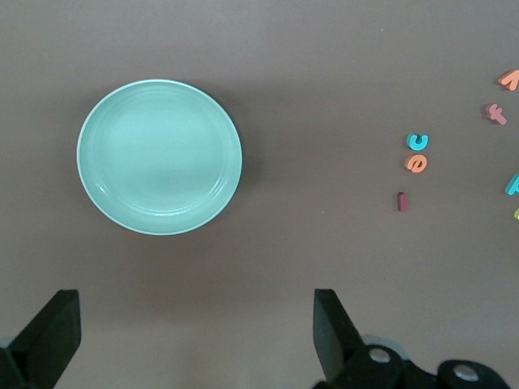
What's the offset between my fingertips and the plate seen at (159, 151), per axis of my own frame?
Options: right: 6.9cm / down: 2.9cm / forward: 33.5cm | left: 6.9cm / down: 2.9cm / forward: 33.5cm | left: 6.9cm / up: 2.9cm / forward: 33.5cm | right: 6.9cm / up: 2.9cm / forward: 33.5cm
Answer: left: 6.9cm / up: 2.9cm / forward: 33.5cm
